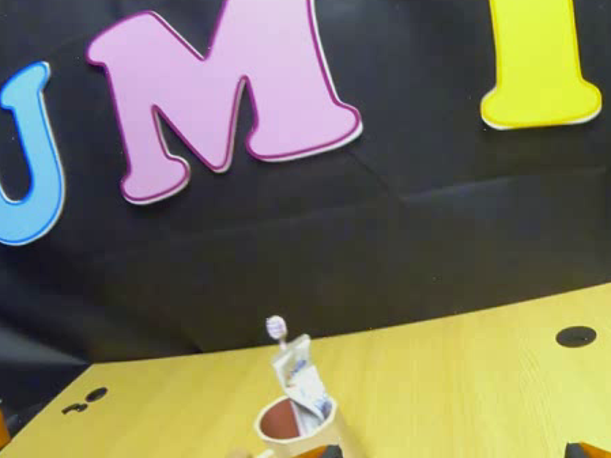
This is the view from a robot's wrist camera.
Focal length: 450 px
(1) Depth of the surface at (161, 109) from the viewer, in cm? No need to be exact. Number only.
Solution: 58
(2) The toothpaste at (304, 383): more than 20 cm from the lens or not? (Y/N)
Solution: Y
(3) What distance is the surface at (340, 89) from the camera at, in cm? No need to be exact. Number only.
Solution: 54
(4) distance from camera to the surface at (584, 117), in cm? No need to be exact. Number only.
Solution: 47
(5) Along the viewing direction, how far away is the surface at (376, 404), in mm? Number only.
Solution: 472
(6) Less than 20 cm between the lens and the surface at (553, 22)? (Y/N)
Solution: N
